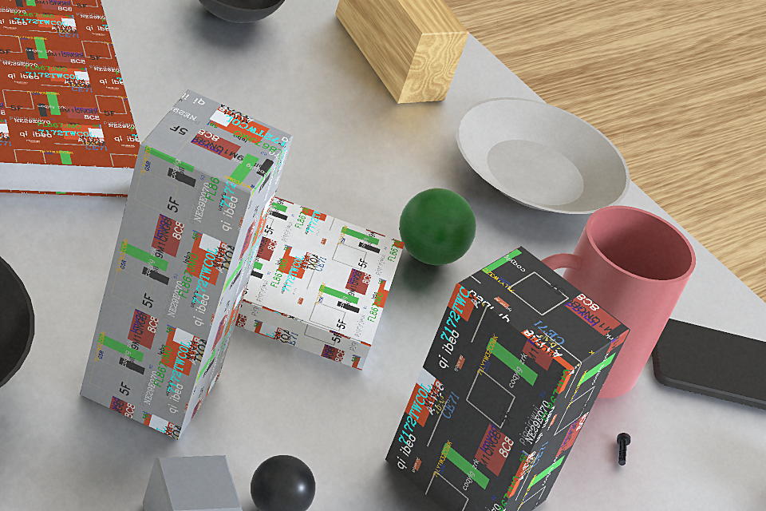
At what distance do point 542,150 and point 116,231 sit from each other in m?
0.393

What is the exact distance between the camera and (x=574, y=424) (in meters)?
1.126

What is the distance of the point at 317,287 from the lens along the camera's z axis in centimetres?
124.9

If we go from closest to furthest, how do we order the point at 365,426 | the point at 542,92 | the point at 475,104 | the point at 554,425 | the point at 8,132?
1. the point at 554,425
2. the point at 365,426
3. the point at 8,132
4. the point at 475,104
5. the point at 542,92

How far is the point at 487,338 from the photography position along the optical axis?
1.077m

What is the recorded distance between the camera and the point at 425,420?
44.74 inches

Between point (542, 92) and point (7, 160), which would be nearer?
point (7, 160)

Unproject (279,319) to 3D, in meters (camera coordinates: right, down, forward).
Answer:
(-0.070, 0.043, 1.222)

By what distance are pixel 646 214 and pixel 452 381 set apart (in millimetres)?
240

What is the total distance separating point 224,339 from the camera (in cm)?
114.4

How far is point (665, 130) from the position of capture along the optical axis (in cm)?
297.6

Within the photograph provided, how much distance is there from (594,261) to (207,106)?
12.12 inches

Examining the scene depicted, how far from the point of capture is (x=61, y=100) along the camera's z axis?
132.1 centimetres

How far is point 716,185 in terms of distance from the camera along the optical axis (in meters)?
2.893

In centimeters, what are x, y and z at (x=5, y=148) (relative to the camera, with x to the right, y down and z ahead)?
(-26.4, -7.4, 126.2)

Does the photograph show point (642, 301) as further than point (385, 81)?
No

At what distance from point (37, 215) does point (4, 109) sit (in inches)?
3.47
